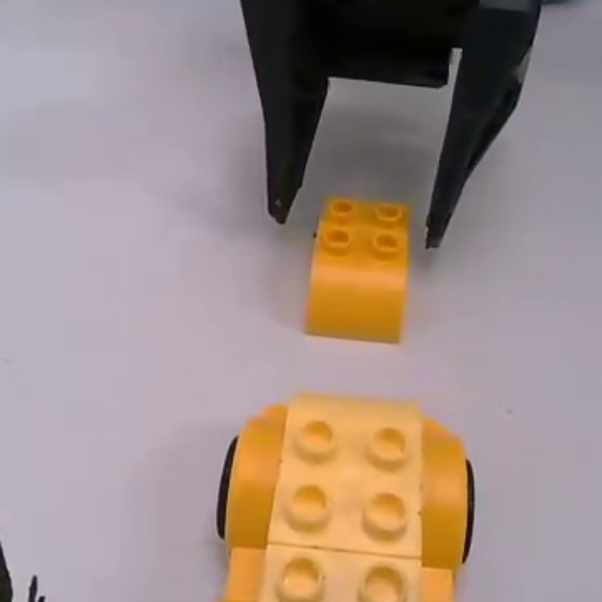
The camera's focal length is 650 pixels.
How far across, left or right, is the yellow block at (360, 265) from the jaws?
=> Right: 0.5 inches.
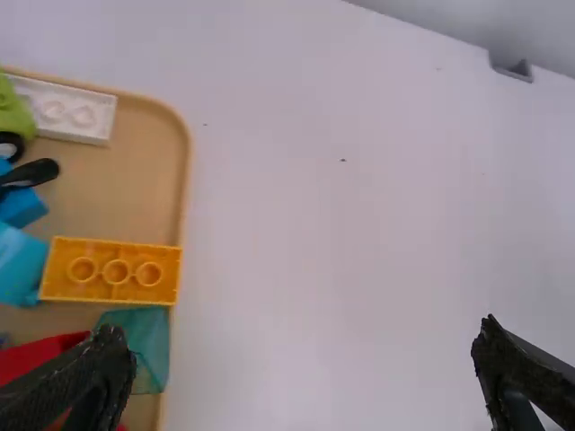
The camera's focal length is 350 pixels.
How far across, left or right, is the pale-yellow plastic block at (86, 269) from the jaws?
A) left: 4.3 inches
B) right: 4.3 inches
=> A
